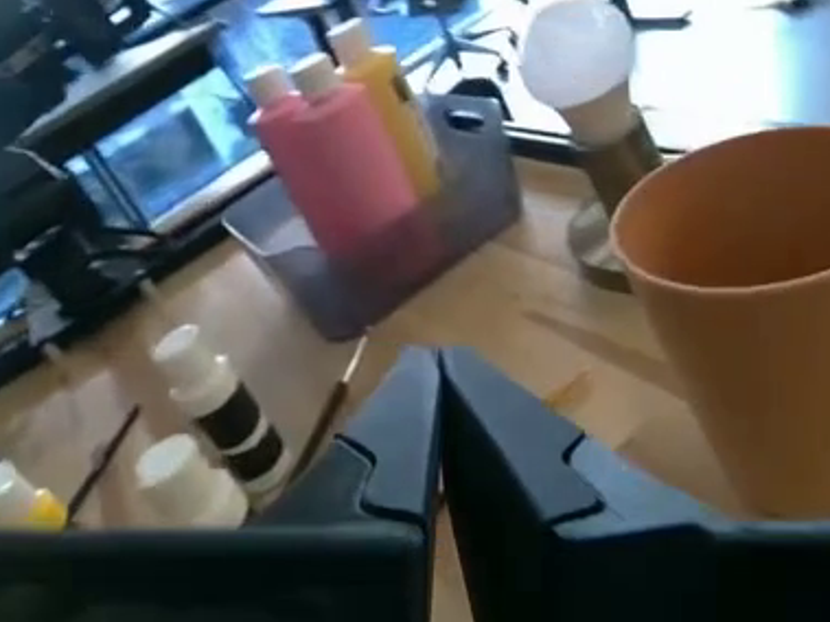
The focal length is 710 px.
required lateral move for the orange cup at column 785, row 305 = right
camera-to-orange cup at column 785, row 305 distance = 180 millimeters
